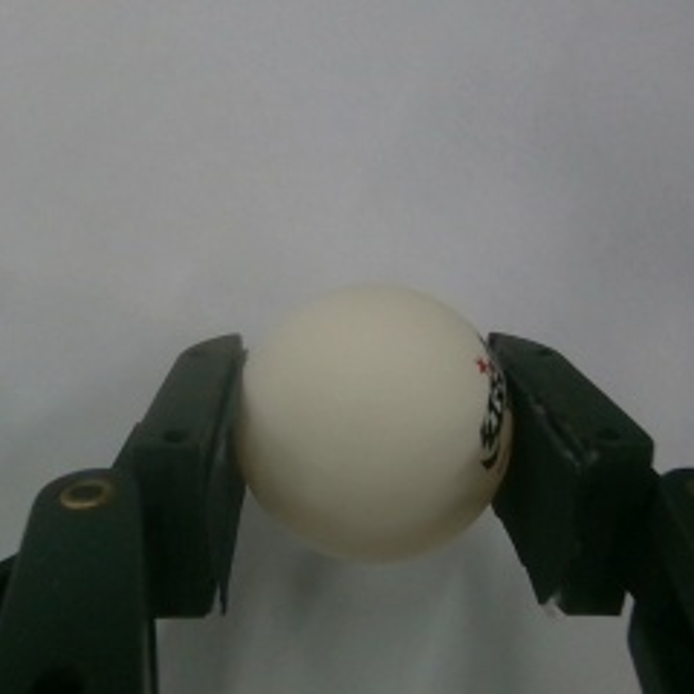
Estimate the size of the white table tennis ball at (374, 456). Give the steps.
Actual size ≈ 3.1 cm
Edges: (374, 287), (374, 559)
Size in pixels = 559 − 287 = 272 px
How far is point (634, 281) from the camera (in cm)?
16.8
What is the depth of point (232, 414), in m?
0.08
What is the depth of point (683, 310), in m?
0.17
